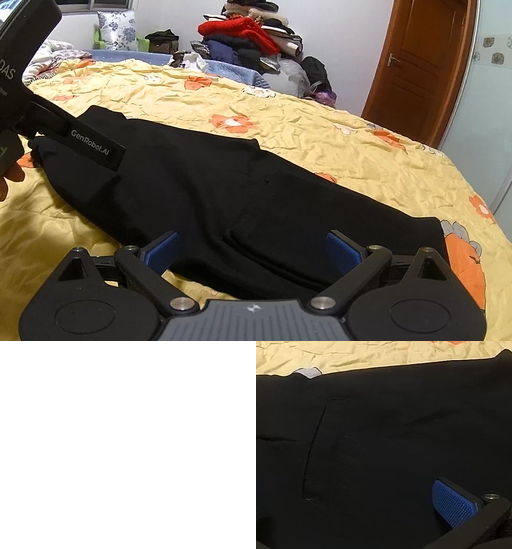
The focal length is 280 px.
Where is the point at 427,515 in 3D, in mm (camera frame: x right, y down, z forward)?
(28, 44, 170)

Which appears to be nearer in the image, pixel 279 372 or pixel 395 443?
pixel 395 443

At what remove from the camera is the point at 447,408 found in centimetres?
22.8

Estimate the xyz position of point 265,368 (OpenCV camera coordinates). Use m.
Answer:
(-0.139, -0.089, 0.301)

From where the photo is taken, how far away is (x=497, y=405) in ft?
0.774

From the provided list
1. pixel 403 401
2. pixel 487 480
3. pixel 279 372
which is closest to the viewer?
pixel 487 480

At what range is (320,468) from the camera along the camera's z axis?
0.188 meters

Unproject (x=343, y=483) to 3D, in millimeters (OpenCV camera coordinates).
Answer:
(-26, 26, 183)

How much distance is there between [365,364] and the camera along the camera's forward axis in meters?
0.300

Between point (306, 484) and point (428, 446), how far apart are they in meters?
0.089

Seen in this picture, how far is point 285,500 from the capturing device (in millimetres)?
173

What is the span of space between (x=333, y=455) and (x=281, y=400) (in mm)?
76

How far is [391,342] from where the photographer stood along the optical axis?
328 millimetres

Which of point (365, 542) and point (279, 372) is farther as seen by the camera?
point (279, 372)

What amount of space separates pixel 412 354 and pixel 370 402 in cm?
11.1

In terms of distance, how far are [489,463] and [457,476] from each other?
2.9cm

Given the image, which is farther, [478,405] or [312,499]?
[478,405]

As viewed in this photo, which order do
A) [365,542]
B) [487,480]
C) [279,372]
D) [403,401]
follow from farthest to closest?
[279,372], [403,401], [487,480], [365,542]

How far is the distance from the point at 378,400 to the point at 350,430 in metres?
0.040

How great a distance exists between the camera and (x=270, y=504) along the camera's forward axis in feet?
0.554

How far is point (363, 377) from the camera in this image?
0.253 meters

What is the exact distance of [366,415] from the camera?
0.222 meters

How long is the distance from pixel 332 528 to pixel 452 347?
25.6 centimetres
